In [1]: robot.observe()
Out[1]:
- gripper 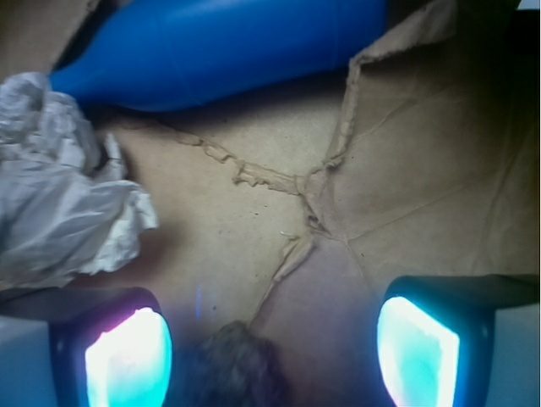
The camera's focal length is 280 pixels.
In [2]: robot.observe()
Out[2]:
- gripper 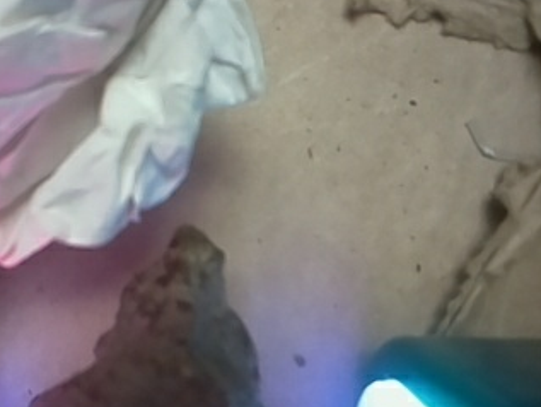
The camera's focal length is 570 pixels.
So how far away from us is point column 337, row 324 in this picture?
7.0cm

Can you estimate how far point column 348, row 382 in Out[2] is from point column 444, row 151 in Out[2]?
3.0cm

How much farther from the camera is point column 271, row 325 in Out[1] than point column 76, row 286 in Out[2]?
2.1cm

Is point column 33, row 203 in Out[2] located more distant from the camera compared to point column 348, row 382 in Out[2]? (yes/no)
No

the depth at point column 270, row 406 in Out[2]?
6.8cm

